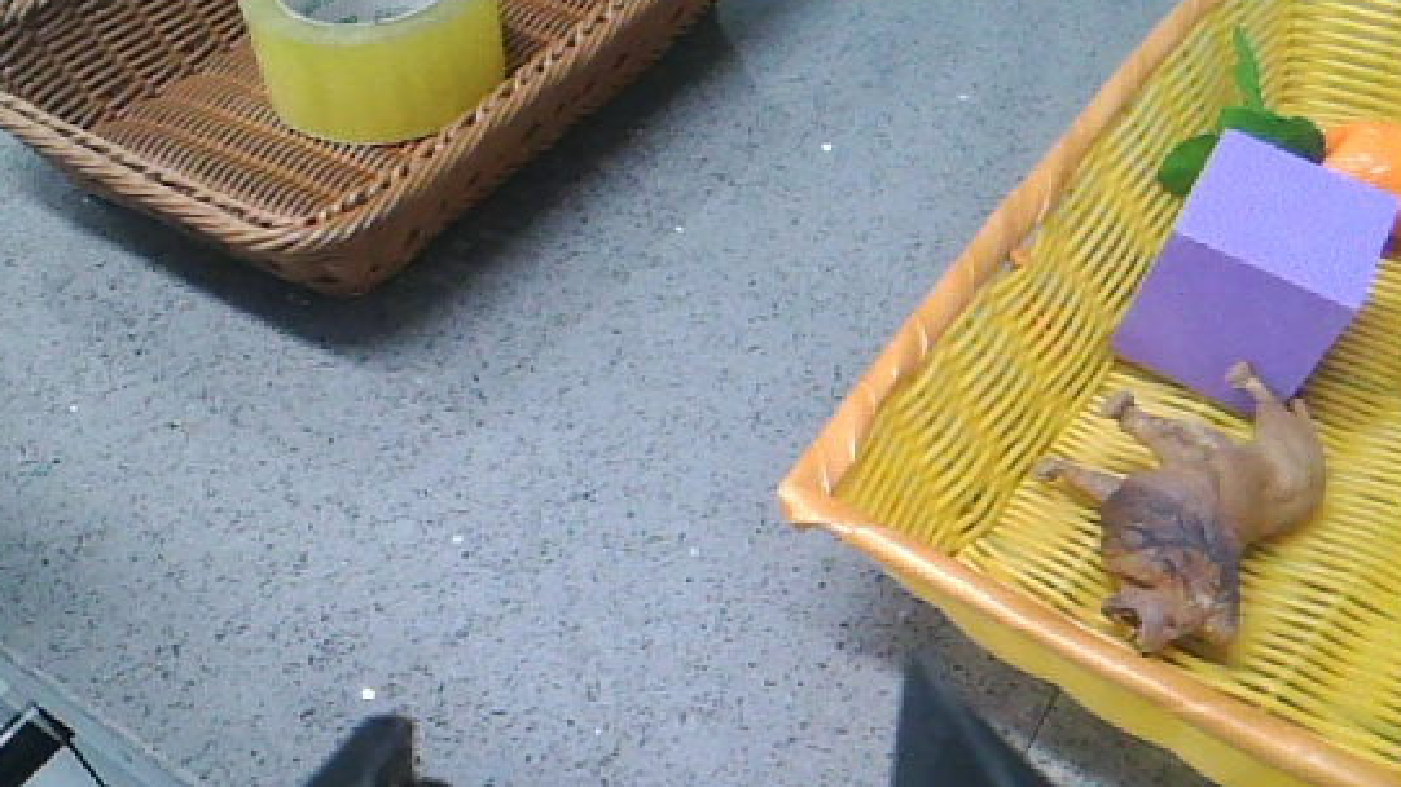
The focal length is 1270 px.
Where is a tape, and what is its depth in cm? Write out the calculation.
Pixel: (371, 63)
Endpoints: (256, 57), (496, 3)
Apparent span = sqrt((496 - 256)**2 + (57 - 3)**2) = 246 px
Real span ~ 10.5 cm
Depth = focal length * real span / apparent span = 1270 * 10.5 / 246 = 54.2 cm
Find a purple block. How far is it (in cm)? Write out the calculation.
Pixel: (1262, 273)
Endpoints: (1199, 392), (1320, 166)
Apparent span = sqrt((1320 - 1199)**2 + (392 - 166)**2) = 256 px
Real span ~ 8.1 cm
Depth = focal length * real span / apparent span = 1270 * 8.1 / 256 = 40.2 cm
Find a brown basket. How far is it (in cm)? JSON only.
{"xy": [117, 63], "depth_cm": 59.2}
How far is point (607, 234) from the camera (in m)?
0.533
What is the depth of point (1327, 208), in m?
0.411
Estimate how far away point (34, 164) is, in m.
0.591
